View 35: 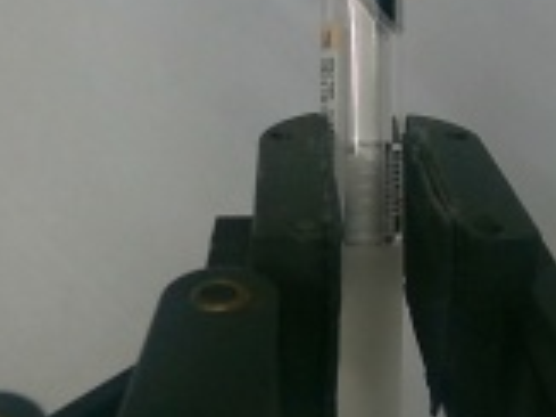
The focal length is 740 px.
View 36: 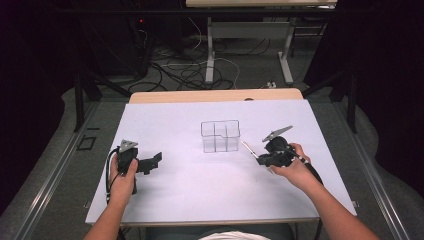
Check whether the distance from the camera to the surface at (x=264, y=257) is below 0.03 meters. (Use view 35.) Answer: no
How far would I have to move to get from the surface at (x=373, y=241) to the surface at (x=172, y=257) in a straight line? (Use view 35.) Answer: 0.07 meters
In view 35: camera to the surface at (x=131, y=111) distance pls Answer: 0.17 meters
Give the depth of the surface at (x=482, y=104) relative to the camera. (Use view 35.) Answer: 0.16 meters
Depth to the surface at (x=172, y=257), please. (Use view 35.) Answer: 0.16 meters
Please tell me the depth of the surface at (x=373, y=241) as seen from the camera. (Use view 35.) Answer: 0.10 meters
